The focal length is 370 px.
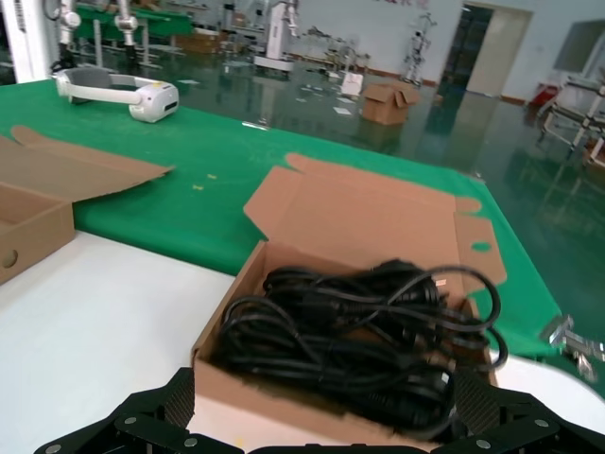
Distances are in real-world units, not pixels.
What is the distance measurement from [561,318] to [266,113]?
365.3 cm

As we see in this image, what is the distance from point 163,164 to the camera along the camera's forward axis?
65.3 centimetres

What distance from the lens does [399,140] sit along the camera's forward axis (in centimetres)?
380.3

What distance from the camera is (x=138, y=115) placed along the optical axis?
0.799 metres

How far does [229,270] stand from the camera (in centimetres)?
45.3

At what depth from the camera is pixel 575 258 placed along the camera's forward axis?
2.415m

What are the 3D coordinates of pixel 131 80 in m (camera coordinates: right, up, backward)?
(-0.433, 0.371, -0.923)

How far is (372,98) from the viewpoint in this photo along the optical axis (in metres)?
3.831

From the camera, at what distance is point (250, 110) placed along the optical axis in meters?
3.799

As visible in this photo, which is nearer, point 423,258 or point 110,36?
point 423,258

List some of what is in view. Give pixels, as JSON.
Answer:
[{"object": "cables", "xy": [359, 331]}]

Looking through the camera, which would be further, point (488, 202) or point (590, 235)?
point (590, 235)

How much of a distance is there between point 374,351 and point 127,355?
21.8cm

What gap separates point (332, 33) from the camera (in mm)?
6168

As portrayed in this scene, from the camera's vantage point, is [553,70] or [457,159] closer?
[457,159]

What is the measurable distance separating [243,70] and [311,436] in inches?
229.60

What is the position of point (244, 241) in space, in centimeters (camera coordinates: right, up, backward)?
(-7.9, -1.7, -48.9)
